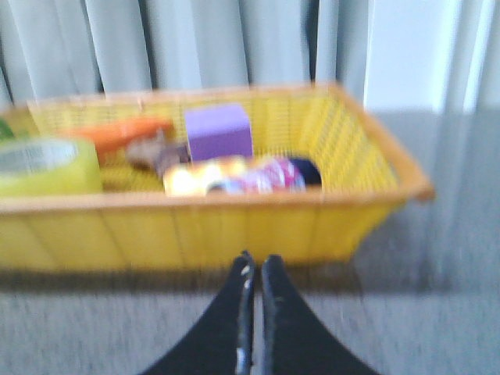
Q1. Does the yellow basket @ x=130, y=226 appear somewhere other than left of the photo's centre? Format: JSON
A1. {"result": "no"}

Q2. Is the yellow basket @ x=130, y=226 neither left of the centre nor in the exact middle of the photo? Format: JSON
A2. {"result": "no"}

